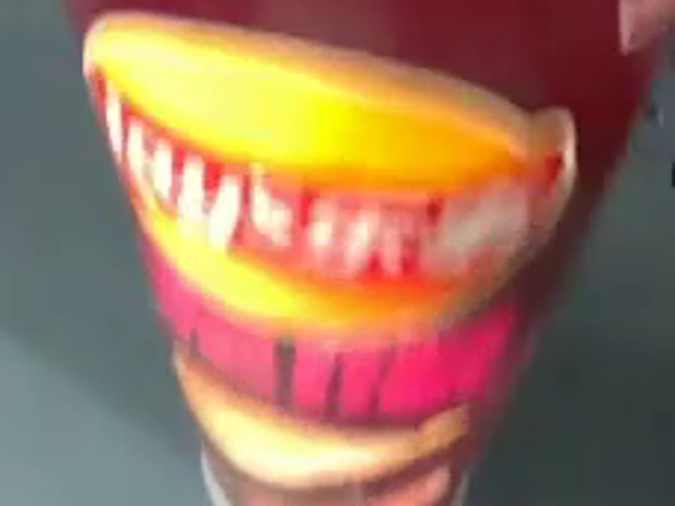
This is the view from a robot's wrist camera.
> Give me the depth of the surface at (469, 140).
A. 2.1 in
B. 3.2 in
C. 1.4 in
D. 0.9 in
B.
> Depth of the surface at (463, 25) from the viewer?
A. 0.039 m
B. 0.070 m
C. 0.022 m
B.
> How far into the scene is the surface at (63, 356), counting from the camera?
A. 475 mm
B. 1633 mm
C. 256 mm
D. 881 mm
C.
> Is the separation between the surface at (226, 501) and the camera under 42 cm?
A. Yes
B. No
A.
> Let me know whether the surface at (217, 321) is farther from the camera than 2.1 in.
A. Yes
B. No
A.
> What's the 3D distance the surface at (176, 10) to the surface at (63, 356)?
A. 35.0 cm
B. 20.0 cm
B.
